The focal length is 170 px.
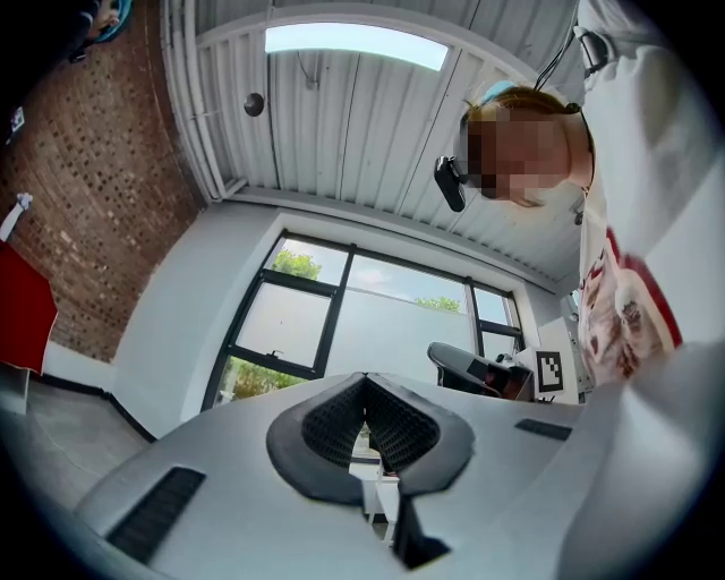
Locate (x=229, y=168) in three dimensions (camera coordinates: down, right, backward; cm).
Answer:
(-154.2, -173.8, -154.6)

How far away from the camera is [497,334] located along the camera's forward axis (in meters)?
2.042

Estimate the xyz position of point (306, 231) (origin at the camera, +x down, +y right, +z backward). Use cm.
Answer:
(-74.4, -77.0, -206.2)

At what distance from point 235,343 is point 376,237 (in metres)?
1.878

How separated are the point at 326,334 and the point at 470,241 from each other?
2.167m

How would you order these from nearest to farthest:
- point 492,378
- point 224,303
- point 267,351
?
point 492,378, point 224,303, point 267,351

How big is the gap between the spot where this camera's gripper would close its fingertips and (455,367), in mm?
127

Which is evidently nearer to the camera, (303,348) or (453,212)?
(303,348)

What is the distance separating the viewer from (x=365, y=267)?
2.102m

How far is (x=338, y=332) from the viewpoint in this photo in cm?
164.1

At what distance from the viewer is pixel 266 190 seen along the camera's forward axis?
1.812 meters

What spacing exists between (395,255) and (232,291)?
189.5 cm

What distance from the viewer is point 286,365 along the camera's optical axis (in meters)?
1.341

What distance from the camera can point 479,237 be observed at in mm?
2037

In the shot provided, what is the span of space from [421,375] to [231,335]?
190.0 cm

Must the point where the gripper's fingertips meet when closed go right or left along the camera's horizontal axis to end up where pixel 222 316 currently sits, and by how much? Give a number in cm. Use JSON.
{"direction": "left", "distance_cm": 123.9}

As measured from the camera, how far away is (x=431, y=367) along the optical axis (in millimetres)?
1668

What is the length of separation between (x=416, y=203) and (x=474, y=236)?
0.947 m

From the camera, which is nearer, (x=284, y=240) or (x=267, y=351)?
(x=267, y=351)

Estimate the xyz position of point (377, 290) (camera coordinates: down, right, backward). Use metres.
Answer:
(0.012, 0.132, -1.980)

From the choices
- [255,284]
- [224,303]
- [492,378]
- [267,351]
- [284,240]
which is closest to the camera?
[492,378]

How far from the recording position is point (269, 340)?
143.8 cm

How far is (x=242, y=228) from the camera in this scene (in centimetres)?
161.3

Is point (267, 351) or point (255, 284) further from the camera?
point (255, 284)

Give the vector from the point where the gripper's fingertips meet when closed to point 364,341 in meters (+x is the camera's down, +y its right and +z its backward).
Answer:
(0.465, -0.031, -1.546)

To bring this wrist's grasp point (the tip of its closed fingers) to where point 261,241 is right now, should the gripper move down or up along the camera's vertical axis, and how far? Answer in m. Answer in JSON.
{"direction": "up", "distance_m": 0.553}

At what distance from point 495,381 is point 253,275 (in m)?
1.976
